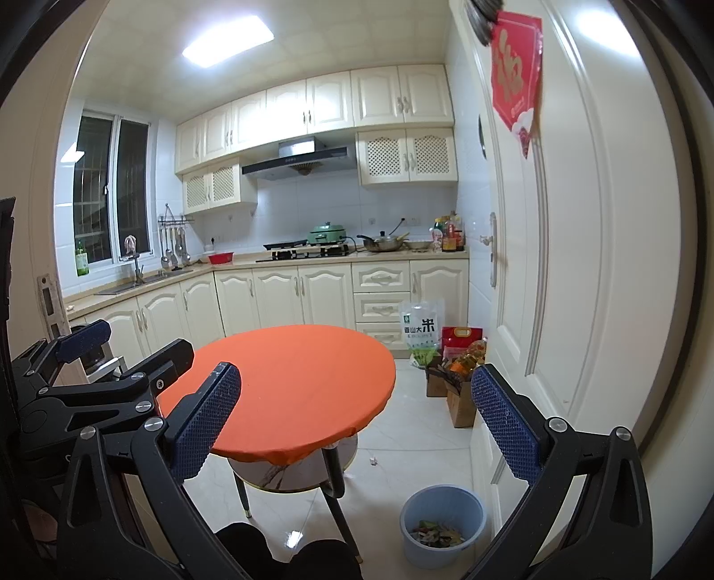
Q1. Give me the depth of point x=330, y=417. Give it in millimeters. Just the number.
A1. 443

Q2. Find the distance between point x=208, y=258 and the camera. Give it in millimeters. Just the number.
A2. 2362

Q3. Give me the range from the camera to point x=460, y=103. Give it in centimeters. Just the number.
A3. 140.5

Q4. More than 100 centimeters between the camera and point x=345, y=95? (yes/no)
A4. Yes.

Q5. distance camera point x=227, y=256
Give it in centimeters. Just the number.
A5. 231.5

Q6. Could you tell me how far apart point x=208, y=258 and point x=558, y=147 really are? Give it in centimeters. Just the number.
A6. 267.6

